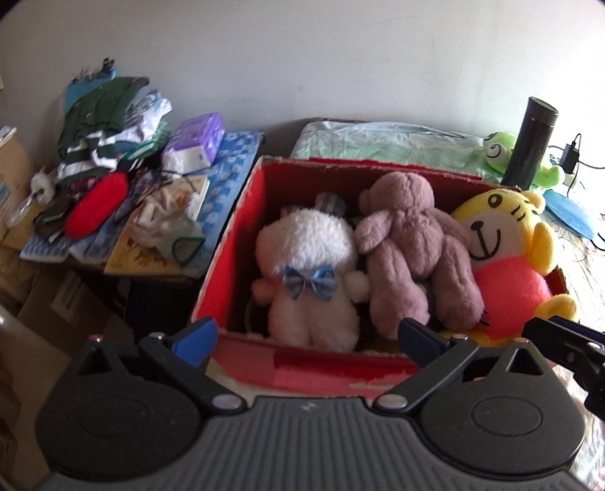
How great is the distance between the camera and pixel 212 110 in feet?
2.21

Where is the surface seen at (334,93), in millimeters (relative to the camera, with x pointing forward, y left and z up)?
(606, -55, 382)

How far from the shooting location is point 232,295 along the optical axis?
22.4 cm

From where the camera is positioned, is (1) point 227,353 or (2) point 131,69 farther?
(2) point 131,69

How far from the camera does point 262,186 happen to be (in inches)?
11.64

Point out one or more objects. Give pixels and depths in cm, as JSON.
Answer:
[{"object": "red pouch", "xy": [94, 203], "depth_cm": 40.8}, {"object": "mauve bear", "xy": [412, 241], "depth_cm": 20.9}, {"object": "yellow tiger plush", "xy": [507, 248], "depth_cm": 20.5}, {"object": "white plush", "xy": [306, 264], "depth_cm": 21.4}, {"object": "black flask", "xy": [529, 139], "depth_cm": 34.7}, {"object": "green frog plush", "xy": [503, 148], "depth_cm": 45.0}]

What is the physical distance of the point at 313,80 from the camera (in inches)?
23.09

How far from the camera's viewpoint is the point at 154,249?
0.38 meters

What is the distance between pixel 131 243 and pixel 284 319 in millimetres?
335

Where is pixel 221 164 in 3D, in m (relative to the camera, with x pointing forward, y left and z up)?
(0.522, 0.179, 0.174)

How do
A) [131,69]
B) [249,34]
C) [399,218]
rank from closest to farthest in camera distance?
1. [399,218]
2. [249,34]
3. [131,69]

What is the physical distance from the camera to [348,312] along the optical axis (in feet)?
0.67

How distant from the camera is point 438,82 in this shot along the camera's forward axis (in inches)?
20.91

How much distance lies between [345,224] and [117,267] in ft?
1.20

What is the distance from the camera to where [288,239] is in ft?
0.70

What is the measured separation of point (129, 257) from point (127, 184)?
0.686ft

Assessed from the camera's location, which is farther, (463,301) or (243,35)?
(243,35)

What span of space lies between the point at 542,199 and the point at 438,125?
1.595 feet
